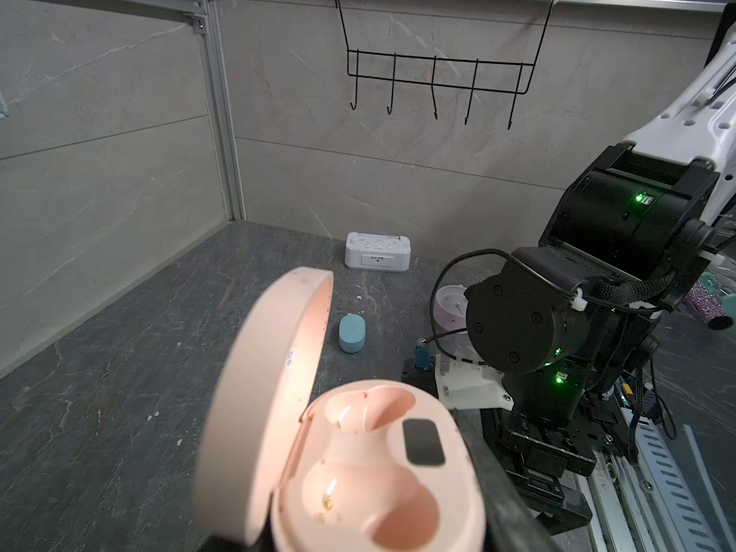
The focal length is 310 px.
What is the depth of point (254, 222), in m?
0.796
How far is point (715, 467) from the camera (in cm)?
38.3
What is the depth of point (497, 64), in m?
0.584
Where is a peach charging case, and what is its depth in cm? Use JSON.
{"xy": [315, 463], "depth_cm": 6.5}
